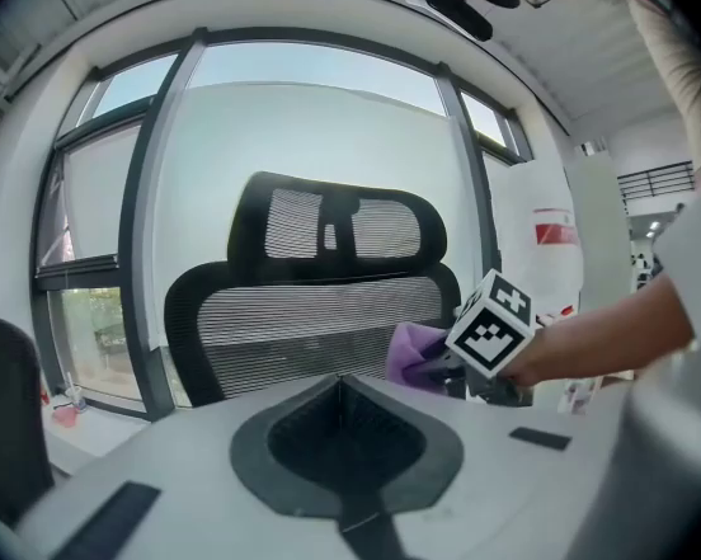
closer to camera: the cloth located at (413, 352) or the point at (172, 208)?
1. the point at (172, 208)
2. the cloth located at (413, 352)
2
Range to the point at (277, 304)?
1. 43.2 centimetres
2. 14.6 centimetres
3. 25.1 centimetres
3
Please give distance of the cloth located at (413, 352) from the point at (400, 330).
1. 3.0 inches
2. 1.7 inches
2
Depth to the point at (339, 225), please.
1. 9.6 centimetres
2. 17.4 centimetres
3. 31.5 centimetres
3
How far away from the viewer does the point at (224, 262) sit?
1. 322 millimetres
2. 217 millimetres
2
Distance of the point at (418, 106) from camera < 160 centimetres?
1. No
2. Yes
2
